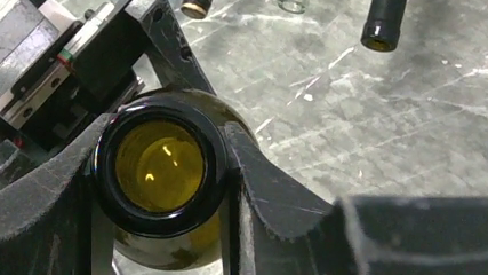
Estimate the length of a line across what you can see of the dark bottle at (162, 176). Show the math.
Real size ~ 3.0 cm
Edge pixels: (94, 160), (225, 191)
Apparent size = sqrt((225 - 94)**2 + (191 - 160)**2) = 135 px
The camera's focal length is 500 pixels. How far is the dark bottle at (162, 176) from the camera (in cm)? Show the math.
Depth = focal length * real size / apparent size = 500 * 3.0 / 135 = 11.1 cm
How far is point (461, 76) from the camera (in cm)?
41.4
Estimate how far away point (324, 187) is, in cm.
43.3
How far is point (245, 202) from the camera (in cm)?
9.1
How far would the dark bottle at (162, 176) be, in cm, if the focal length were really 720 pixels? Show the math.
Depth = focal length * real size / apparent size = 720 * 3.0 / 135 = 16.0 cm
